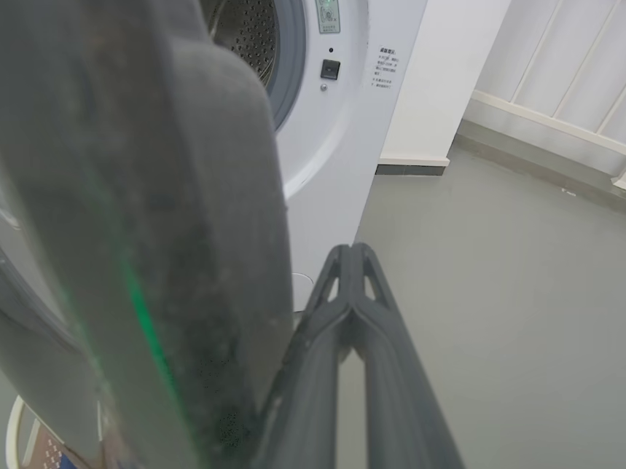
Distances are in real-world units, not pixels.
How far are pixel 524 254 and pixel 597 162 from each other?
3.339 feet

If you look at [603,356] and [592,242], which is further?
[592,242]

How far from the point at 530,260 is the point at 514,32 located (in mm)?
1203

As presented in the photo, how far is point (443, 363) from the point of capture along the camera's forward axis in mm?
708

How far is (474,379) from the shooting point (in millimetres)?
685

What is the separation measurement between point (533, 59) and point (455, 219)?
106.2 cm

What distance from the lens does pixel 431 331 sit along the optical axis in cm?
76.9

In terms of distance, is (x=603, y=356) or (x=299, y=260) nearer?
(x=299, y=260)

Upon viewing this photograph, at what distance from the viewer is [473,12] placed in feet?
3.32

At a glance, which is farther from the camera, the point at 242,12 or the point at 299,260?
the point at 299,260

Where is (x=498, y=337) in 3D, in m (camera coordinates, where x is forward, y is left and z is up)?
(0.776, -0.424, -0.240)

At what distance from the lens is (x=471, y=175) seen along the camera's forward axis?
1.43m

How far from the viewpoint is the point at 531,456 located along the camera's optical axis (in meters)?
0.57

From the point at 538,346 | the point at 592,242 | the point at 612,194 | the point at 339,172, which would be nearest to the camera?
the point at 339,172

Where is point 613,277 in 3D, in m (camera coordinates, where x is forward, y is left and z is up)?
(1.024, -0.966, -0.141)

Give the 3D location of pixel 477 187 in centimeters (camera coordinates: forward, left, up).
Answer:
(135.8, -65.5, 18.8)

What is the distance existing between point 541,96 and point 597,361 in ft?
4.57

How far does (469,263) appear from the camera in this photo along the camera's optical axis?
3.182 feet

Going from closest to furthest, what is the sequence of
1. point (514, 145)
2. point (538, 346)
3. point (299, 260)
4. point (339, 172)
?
point (339, 172) < point (299, 260) < point (538, 346) < point (514, 145)

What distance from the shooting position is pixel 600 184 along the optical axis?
1.52 metres

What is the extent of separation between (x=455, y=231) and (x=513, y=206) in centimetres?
38.5

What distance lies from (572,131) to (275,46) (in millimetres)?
1784

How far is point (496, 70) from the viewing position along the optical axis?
1.68 meters
